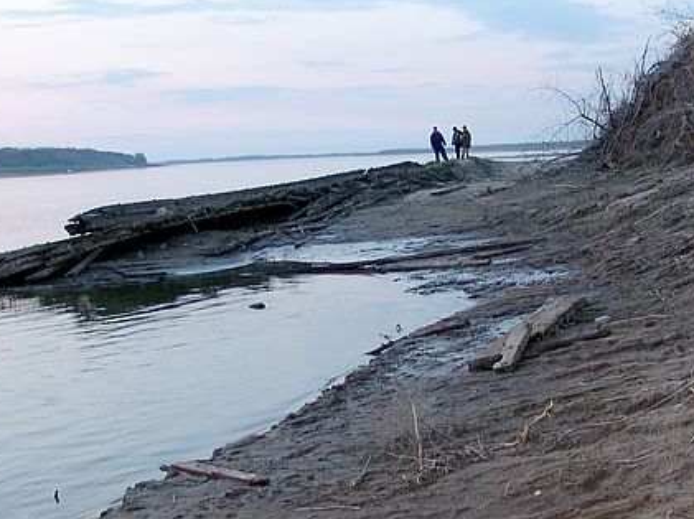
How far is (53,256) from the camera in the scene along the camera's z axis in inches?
910

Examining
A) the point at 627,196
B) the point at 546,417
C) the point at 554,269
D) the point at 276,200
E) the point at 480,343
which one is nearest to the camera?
the point at 546,417

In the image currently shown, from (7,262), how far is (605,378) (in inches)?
680

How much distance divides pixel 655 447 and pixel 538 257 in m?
10.2

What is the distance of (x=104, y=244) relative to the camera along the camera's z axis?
24037 mm

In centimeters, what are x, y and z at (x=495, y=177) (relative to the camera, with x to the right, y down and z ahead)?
(528, -291, 3761)

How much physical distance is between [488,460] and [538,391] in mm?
1483

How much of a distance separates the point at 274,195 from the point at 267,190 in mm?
476

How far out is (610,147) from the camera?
79.1ft

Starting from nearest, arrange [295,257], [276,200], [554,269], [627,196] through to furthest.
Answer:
1. [554,269]
2. [627,196]
3. [295,257]
4. [276,200]

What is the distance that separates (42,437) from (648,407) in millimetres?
5881

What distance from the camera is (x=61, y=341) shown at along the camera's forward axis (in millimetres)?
15734

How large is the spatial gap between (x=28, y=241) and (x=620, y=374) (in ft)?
92.5

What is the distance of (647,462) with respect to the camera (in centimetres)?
612

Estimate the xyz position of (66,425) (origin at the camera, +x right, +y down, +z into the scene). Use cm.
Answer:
(-274, 164, 1057)

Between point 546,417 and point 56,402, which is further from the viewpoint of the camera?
point 56,402

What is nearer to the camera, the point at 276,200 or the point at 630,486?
the point at 630,486

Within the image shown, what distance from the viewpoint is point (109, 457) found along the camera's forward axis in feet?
30.6

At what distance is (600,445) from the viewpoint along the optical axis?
6.62 meters

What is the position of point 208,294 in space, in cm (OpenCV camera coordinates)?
(-251, 64, 1955)

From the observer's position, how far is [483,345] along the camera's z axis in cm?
1063

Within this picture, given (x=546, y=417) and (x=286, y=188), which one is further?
(x=286, y=188)

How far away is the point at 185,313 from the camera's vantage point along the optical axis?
1740cm
